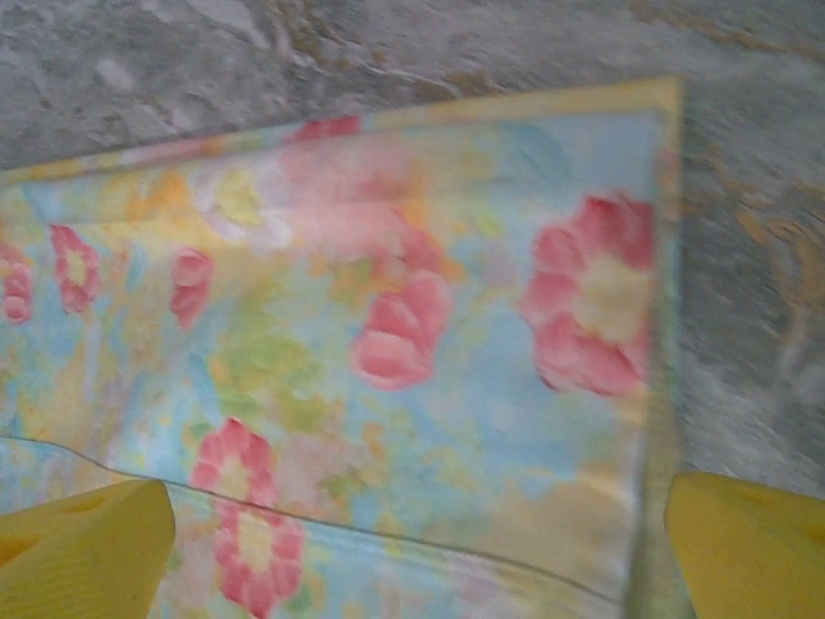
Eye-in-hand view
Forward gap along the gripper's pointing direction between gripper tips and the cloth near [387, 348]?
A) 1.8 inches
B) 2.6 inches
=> B)
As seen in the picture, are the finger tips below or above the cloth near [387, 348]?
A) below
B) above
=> A)
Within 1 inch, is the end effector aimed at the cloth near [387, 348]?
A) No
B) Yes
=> B)
